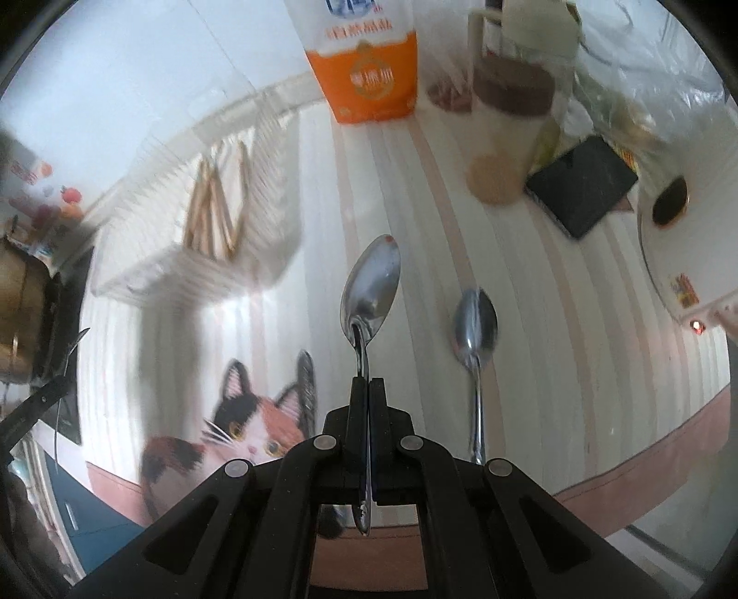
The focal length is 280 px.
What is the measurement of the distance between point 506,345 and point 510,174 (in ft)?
0.437

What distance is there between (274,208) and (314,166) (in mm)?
62

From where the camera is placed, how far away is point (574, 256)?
194 mm

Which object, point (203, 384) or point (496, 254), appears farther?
point (203, 384)

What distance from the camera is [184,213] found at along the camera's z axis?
30.2cm

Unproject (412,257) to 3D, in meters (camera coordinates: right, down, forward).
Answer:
(0.033, -0.042, 0.221)

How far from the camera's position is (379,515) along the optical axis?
6.88 inches

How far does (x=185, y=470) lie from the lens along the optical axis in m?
0.212

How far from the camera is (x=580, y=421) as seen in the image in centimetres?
16.2

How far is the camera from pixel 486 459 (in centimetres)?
17.2

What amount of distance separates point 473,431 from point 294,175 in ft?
0.952

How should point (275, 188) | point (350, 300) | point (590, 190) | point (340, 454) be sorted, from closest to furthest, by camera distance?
point (340, 454) → point (350, 300) → point (590, 190) → point (275, 188)

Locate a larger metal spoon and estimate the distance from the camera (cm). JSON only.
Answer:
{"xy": [369, 286], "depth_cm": 13.8}

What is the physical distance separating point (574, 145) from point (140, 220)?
60.4 centimetres

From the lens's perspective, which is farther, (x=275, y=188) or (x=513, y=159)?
(x=275, y=188)

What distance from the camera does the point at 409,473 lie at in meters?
0.065

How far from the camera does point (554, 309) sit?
7.41 inches

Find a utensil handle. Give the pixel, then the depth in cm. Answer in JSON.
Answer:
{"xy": [307, 383], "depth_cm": 21.2}

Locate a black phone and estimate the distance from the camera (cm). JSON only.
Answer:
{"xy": [584, 184], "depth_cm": 19.7}

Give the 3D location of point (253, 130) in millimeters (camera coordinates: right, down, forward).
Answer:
(-157, -244, 304)

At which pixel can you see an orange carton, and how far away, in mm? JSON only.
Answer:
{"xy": [374, 79], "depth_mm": 217}

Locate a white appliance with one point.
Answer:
(683, 258)
